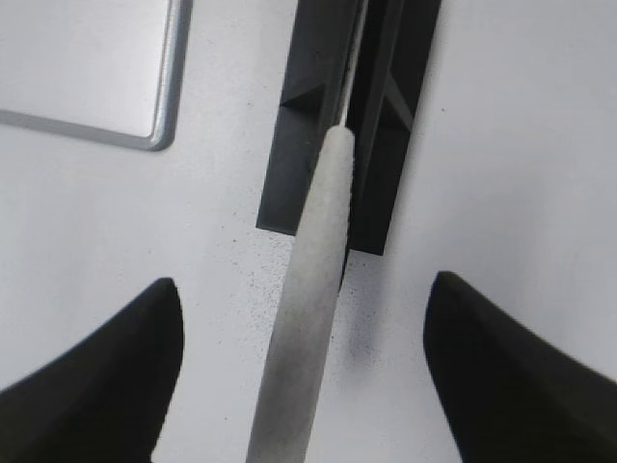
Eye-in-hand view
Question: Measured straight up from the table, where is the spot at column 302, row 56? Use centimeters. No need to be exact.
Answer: 0 cm

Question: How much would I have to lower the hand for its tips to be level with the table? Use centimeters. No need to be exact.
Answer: 17 cm

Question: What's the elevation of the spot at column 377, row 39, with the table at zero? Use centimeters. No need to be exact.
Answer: 13 cm

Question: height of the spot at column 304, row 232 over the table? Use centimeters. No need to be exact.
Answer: 14 cm

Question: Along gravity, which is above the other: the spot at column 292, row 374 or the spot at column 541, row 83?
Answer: The spot at column 292, row 374

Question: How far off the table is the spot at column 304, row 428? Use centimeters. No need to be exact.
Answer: 14 cm

